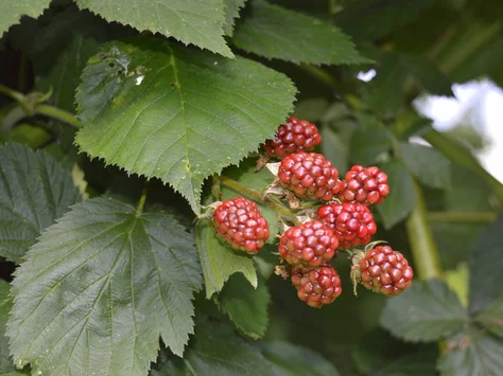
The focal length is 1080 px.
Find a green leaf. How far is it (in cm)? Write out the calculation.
Position in the image: (176, 110)
Opposite edges: (79, 108), (287, 112)
Span in the image = √((287 - 79)² + (112 - 108)²) = 208 px
True span ≈ 6.6 cm
Depth = focal length × true span / span in the image = 1080 × 6.6 / 208 = 34.3 cm
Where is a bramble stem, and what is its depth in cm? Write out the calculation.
Position in the image: (258, 198)
Opposite edges: (220, 177), (298, 220)
Span in the image = √((298 - 220)² + (220 - 177)²) = 89 px
True span ≈ 2.8 cm
Depth = focal length × true span / span in the image = 1080 × 2.8 / 89 = 34.0 cm
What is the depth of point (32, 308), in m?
0.331
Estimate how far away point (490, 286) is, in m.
0.502
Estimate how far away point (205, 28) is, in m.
0.332
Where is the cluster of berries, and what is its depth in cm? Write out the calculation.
Position in the image: (326, 224)
Opposite edges: (266, 141), (392, 293)
Span in the image = √((392 - 266)² + (293 - 141)²) = 197 px
True span ≈ 5.8 cm
Depth = focal length × true span / span in the image = 1080 × 5.8 / 197 = 31.8 cm
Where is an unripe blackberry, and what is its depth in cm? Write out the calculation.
Position in the image: (309, 176)
Opposite edges: (279, 165), (340, 188)
Span in the image = √((340 - 279)² + (188 - 165)²) = 65 px
True span ≈ 1.9 cm
Depth = focal length × true span / span in the image = 1080 × 1.9 / 65 = 31.6 cm
